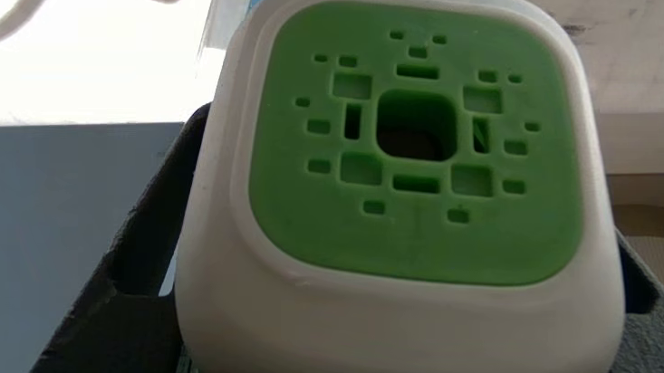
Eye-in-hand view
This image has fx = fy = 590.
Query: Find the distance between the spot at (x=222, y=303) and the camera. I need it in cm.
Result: It's roughly 6.7 centimeters from the lens.
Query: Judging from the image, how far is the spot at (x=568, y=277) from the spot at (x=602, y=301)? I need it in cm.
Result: Roughly 0.5 centimeters.
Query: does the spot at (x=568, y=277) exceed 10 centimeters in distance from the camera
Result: No.
